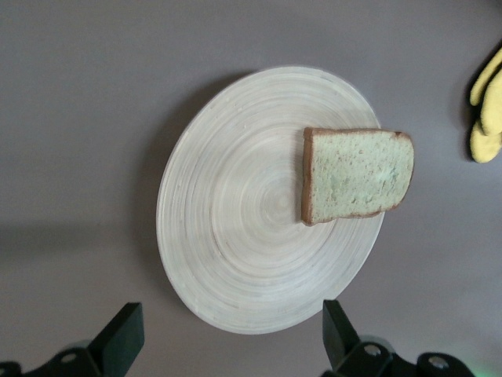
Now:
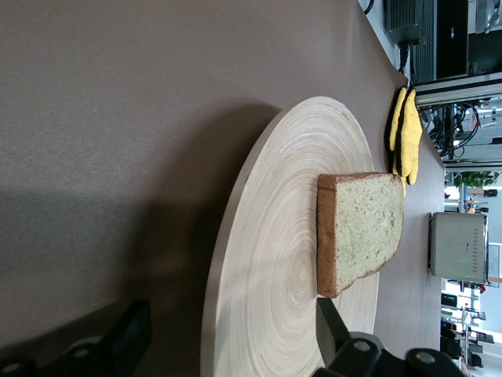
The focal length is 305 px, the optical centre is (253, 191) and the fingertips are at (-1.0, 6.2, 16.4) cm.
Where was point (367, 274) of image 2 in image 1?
[353, 216]
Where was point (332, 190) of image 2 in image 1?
[309, 141]
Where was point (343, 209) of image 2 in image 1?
[321, 157]
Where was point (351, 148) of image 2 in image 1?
[345, 106]
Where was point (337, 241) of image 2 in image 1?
[314, 183]
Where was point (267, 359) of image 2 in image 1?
[235, 246]
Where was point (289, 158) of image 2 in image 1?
[258, 114]
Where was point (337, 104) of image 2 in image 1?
[312, 71]
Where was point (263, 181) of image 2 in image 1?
[221, 130]
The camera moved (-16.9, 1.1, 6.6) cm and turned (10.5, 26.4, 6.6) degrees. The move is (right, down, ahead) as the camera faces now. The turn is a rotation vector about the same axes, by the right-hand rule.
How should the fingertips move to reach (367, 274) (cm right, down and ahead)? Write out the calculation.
Match in image 1: (353, 216)
Lens distortion: small
With the camera's turn undone = (353, 216) rotated by (-10.5, -26.4, -6.6) degrees = (215, 269)
Parallax in x = 215 - 367 = -152 px
Pixels from centre = 215 - 253 = -38 px
Depth = (focal length * move right - pixels from centre * move ahead) / parallax = (305 * (-16.9) - (-38) * 6.6) / (-152) = (-5154.5 - (-250.8)) / (-152) = -4903.7 / (-152) = 32.3 cm
Right of the camera = (x - centre x) * depth / focal length = (367 - 253) * 32.3 / 305 = 12.1 cm
Down from the camera = (y - centre y) * depth / focal length = (274 - 191) * 32.3 / 305 = 8.8 cm
From the fingertips = (right, down, depth) - fingertips = (12.1, 8.8, 32.3) - (-1.0, 6.2, 16.4) = (13.1, 2.6, 15.9) cm
Between the fingers? no
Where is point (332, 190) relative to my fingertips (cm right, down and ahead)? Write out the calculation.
Match in image 1: (309, 141)
Lens distortion: small
With the camera's turn undone = (309, 141) rotated by (-10.5, -26.4, -6.6) degrees = (163, 200)
Parallax in x = 163 - 332 = -169 px
Pixels from centre = 163 - 253 = -90 px
Depth = (focal length * move right - pixels from centre * move ahead) / parallax = (305 * (-16.9) - (-90) * 6.6) / (-169) = (-5154.5 - (-594)) / (-169) = -4560.5 / (-169) = 27.0 cm
Right of the camera = (x - centre x) * depth / focal length = (332 - 253) * 27.0 / 305 = 7.0 cm
Down from the camera = (y - centre y) * depth / focal length = (190 - 191) * 27.0 / 305 = -0.1 cm
From the fingertips = (right, down, depth) - fingertips = (7.0, -0.1, 27.0) - (-1.0, 6.2, 16.4) = (8.0, -6.3, 10.6) cm
Between the fingers? no
